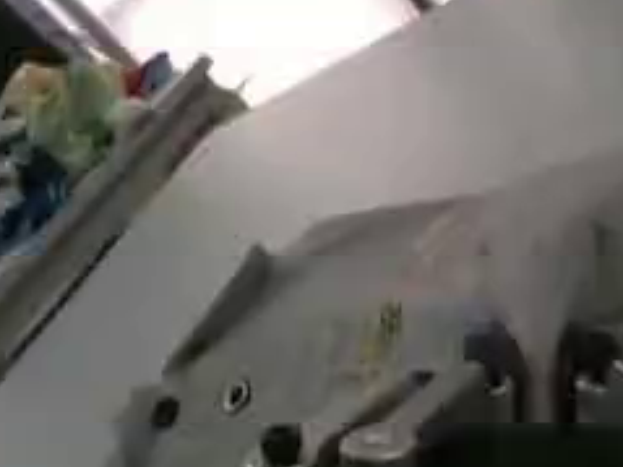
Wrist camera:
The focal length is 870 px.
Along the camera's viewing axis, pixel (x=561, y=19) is 46 centimeters out.
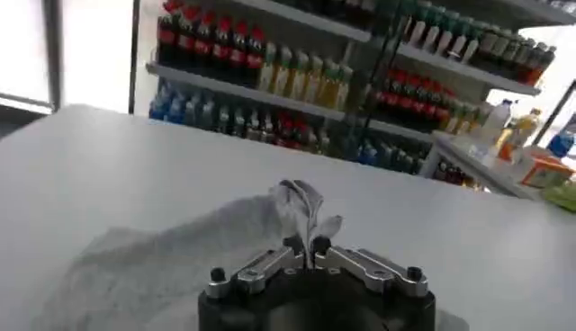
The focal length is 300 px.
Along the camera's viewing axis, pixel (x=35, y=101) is 181 centimeters out.
